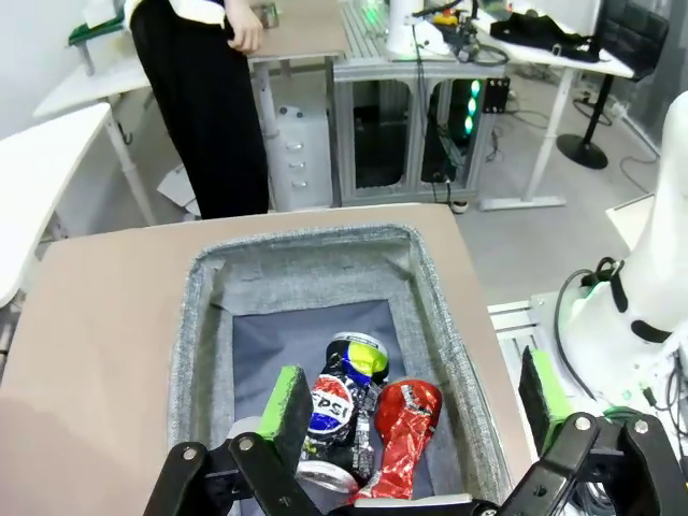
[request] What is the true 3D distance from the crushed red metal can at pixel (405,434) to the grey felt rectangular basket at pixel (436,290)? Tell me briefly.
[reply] 0.120 m
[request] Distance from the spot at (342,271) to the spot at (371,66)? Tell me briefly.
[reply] Roughly 1.033 m.
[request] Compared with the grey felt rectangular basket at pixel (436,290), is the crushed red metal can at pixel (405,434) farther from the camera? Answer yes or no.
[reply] No.
